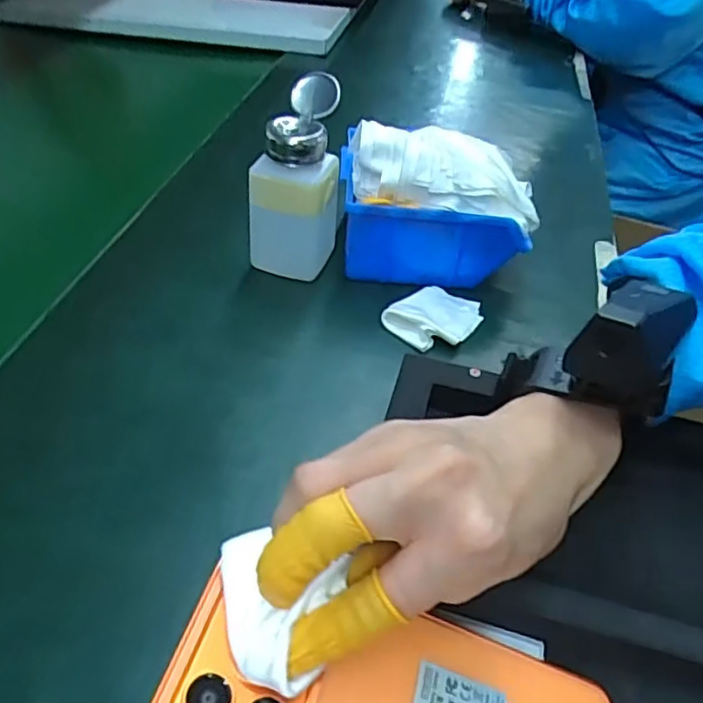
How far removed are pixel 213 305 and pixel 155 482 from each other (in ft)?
0.465

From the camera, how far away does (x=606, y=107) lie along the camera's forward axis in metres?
0.941

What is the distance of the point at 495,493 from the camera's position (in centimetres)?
21.1

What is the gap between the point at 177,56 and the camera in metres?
0.785

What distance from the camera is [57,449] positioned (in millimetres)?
318

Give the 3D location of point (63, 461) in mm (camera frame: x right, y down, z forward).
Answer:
(-145, 55, 313)

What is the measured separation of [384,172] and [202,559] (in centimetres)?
26.5

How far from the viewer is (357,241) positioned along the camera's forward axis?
43.6 centimetres

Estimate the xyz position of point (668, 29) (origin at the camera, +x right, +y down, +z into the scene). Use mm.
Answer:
(410, -416, 803)

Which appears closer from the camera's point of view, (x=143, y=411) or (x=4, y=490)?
(x=4, y=490)

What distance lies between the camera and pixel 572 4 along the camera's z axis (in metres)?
0.808

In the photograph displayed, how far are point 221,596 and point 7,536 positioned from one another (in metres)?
0.124

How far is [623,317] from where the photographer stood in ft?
0.750

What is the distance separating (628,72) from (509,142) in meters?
0.375

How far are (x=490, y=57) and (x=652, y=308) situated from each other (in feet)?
2.296

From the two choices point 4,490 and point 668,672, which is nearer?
point 668,672

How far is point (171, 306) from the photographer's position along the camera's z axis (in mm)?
410

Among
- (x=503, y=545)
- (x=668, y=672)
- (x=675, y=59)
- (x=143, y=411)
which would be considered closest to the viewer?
(x=503, y=545)

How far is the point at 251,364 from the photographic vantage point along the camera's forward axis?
1.264 ft

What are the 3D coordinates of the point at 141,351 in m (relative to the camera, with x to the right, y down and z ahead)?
(-0.128, 0.000, 0.380)

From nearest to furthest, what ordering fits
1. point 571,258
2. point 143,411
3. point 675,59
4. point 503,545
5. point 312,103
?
point 503,545 → point 143,411 → point 312,103 → point 571,258 → point 675,59

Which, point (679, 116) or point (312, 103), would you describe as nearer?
point (312, 103)
